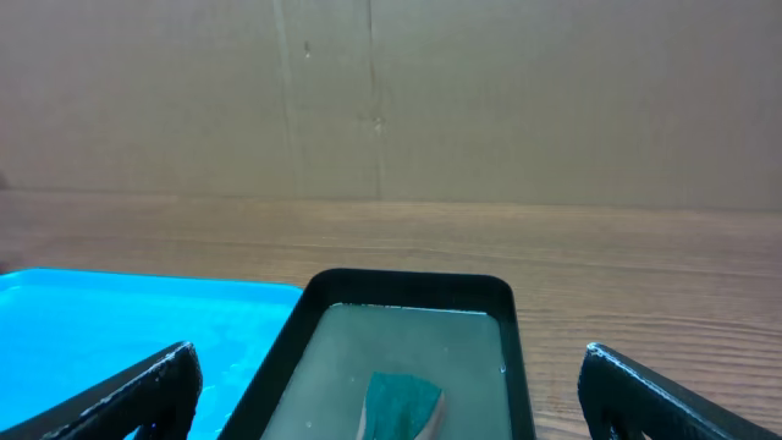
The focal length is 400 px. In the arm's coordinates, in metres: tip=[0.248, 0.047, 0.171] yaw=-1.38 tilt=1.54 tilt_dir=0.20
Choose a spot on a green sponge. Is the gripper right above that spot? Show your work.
Green sponge: pixel (403, 410)
Going straight down, the gripper lands: below the image
Offset right in the image ≈ 0.001 m
Offset up in the image ≈ 0.109 m
Image right, in the arm's axes = (cos(yaw), sin(yaw)) = (cos(-1.38), sin(-1.38)) = (0.190, -0.982)
Image up, in the arm's axes = (-sin(yaw), cos(yaw)) = (0.982, 0.190)
Move = offset right · image right + offset up · image up = 0.001 · (0.190, -0.982) + 0.109 · (0.982, 0.190) = (0.107, 0.020) m
Goal = tip + move = (0.248, 0.047) + (0.107, 0.020) = (0.355, 0.067) m
Distance to move = √(0.107² + 0.020²) = 0.109 m
Lined up (within 0.02 m)? 0.109 ≥ 0.02, so no
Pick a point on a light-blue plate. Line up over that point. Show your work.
Light-blue plate: pixel (88, 322)
Going straight down, the gripper lands: below the image
Offset right in the image ≈ -0.322 m
Offset up in the image ≈ 0.242 m
Image right, in the arm's axes = (cos(yaw), sin(yaw)) = (cos(-1.38), sin(-1.38)) = (0.190, -0.982)
Image up, in the arm's axes = (-sin(yaw), cos(yaw)) = (0.982, 0.190)
Move = offset right · image right + offset up · image up = -0.322 · (0.190, -0.982) + 0.242 · (0.982, 0.190) = (0.176, 0.362) m
Goal = tip + move = (0.248, 0.047) + (0.176, 0.362) = (0.424, 0.409) m
Distance to move = √(0.176² + 0.362²) = 0.403 m
Lined up already (within 0.02 m)? 0.403 ≥ 0.02, so no
